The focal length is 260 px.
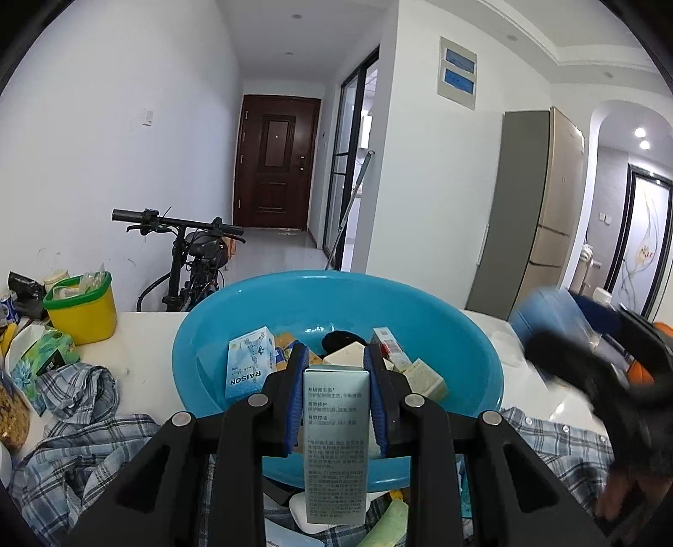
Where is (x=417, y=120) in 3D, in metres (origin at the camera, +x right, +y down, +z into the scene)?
(0.498, -0.984, 1.274)

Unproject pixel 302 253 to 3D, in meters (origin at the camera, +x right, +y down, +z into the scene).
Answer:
(-0.411, -0.384, 3.225)

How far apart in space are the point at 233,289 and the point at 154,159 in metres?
1.227

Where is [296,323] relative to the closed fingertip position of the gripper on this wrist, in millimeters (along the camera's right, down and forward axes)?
(-58, 24, 251)

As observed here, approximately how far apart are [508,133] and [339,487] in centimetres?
208.9

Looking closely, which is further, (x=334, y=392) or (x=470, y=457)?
(x=334, y=392)

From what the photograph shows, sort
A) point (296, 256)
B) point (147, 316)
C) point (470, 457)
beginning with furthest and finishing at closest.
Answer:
1. point (296, 256)
2. point (147, 316)
3. point (470, 457)

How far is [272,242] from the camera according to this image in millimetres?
3546

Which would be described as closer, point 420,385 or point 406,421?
point 406,421

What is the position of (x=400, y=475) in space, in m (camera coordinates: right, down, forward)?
(0.038, 0.112, 0.118)

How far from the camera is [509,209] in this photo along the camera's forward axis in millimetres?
1439

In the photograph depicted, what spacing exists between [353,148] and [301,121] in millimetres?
1787

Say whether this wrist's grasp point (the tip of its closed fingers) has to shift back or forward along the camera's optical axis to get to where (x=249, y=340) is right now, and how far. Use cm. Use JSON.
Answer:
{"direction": "forward", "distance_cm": 16.3}

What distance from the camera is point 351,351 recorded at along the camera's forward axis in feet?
0.952

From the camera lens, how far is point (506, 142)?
1346 mm

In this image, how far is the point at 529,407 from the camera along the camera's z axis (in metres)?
0.278

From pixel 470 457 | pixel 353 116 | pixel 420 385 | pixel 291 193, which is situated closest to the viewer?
pixel 470 457

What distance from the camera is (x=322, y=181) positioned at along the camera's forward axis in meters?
3.293

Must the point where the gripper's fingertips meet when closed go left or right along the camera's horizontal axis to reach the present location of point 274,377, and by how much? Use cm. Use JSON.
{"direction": "left", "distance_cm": 2.5}

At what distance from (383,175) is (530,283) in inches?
47.29

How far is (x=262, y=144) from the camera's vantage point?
3.373m

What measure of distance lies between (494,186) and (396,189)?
82.6cm

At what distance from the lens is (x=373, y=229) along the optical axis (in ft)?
5.024

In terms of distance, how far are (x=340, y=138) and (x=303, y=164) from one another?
116.3 centimetres

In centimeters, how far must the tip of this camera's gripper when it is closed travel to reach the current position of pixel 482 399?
14.9

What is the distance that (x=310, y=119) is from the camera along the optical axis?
3.353m

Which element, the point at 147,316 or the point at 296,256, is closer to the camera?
the point at 147,316
